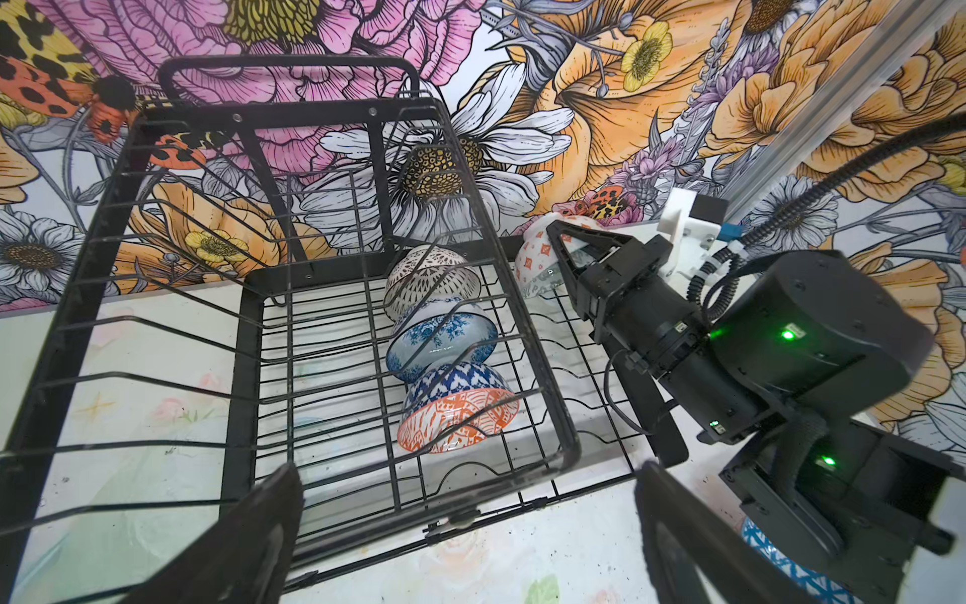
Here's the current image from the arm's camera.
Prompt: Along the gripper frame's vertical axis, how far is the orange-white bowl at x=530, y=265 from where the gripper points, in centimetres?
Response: Down: 4.4cm

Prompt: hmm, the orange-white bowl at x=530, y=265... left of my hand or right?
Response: Right

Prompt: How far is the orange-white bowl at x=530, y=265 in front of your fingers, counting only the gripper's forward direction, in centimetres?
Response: 25.6cm

